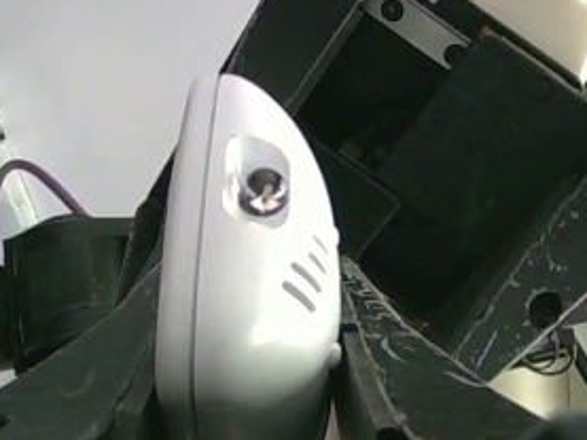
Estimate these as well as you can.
[request] Is the spot at [511, 149] farther from the camera than the spot at [47, 189], or is it the other way around?
[reply] The spot at [47, 189]
[request] Determine whether the spot at [346, 106] is positioned at a distance of less than 0.1 m from the camera.
[reply] No
[request] What depth would a depth sensor at the camera report for the spot at [564, 303]?
[reply] 0.199 m
[request] How far away does the spot at [204, 244] sit from the point where this was shot?
[reply] 0.086 m
[request] What's the camera depth reading for the spot at [265, 202]?
[reply] 0.091 m
[request] From this vantage point, how far off is the spot at [208, 17]?
[reply] 0.716 m
[request] How far would I have to move to get from the spot at [511, 149] to the spot at [204, 244] in a straight line?
[reply] 0.139 m
